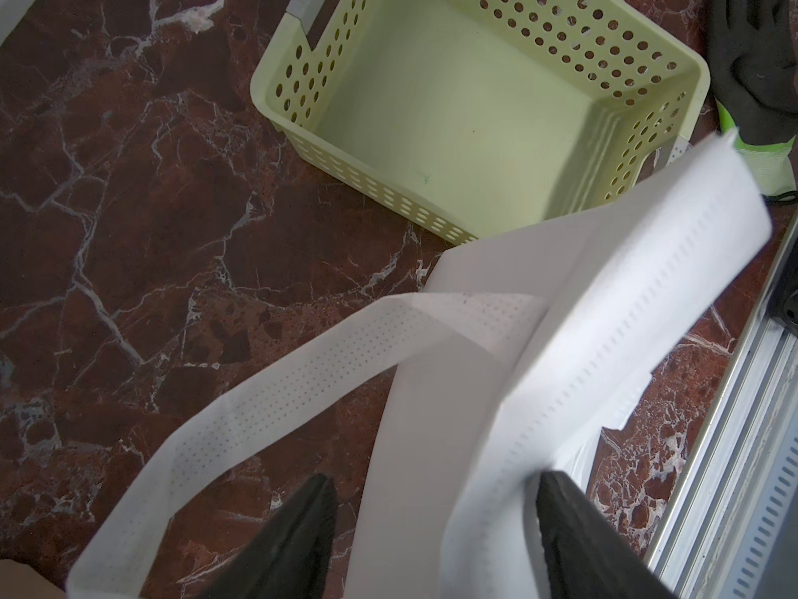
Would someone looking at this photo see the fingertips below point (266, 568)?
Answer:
no
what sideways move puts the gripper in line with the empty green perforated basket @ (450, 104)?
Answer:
right: 1.5 cm
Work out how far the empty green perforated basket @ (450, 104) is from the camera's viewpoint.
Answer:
roughly 31.9 cm
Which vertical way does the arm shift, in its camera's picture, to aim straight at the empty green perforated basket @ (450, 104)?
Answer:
up
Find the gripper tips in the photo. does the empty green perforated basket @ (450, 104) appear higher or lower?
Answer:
higher
